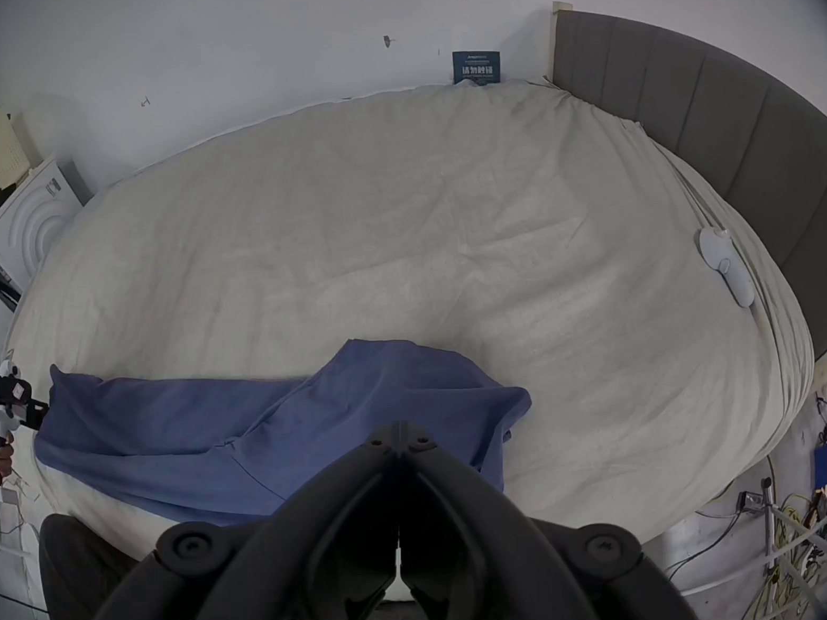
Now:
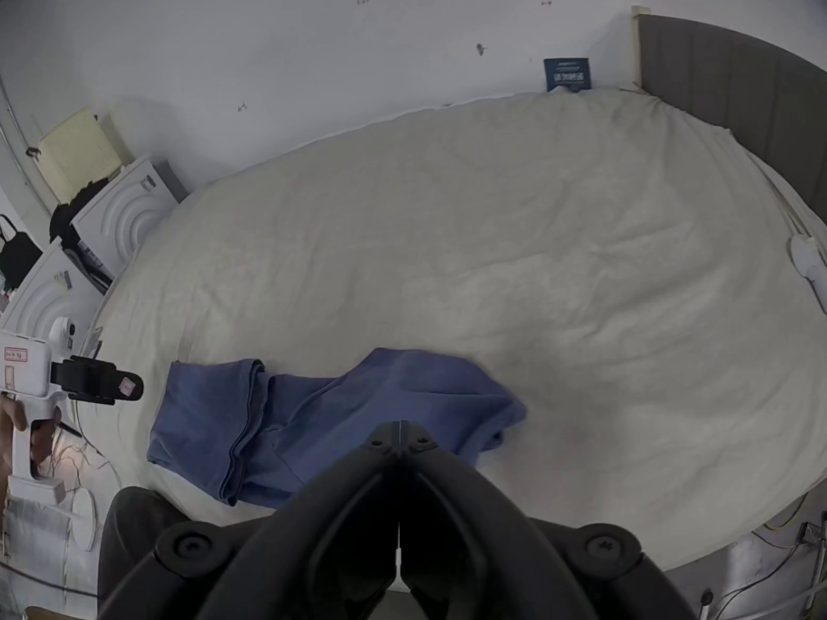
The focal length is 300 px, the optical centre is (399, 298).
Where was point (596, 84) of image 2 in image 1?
[505, 77]
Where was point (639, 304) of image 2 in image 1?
[510, 308]
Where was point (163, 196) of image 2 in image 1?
[68, 200]
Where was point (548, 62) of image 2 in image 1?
[457, 55]
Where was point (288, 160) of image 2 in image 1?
[185, 159]
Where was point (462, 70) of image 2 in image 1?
[367, 62]
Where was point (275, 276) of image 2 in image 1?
[154, 289]
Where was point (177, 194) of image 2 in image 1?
[82, 197]
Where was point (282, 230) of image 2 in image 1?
[165, 239]
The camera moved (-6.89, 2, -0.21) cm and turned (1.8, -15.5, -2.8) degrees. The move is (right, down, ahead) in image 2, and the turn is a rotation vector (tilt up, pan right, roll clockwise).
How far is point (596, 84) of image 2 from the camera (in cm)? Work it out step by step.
Match in image 1: (505, 77)
Lens distortion: too large to triangulate
Depth ≈ 76.9 cm
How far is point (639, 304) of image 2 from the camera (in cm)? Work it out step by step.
Match in image 1: (510, 308)
Lens distortion: too large to triangulate
Depth ≈ 25.2 cm
